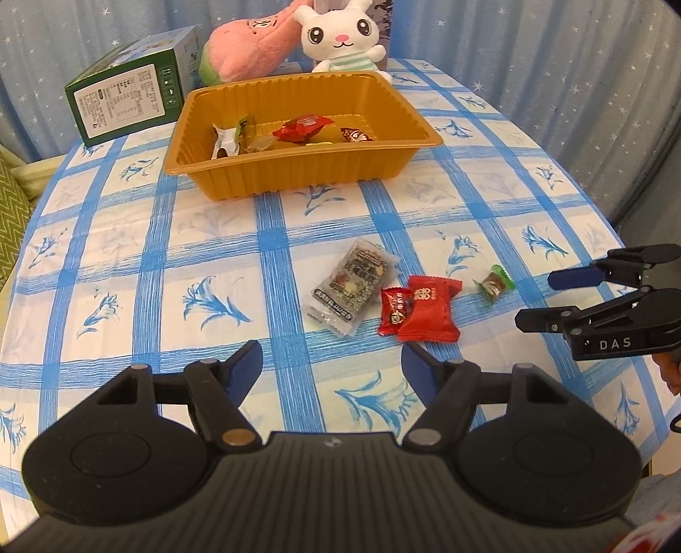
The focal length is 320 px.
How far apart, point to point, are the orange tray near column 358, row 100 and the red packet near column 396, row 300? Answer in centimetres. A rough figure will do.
I get 33cm.
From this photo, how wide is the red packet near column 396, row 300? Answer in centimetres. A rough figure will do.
roughly 2cm
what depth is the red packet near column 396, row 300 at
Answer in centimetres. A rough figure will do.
Somewhere near 24cm.
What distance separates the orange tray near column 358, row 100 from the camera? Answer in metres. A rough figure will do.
It's roughly 0.42m from the lens.
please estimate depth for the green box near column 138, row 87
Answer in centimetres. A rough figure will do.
About 36cm.
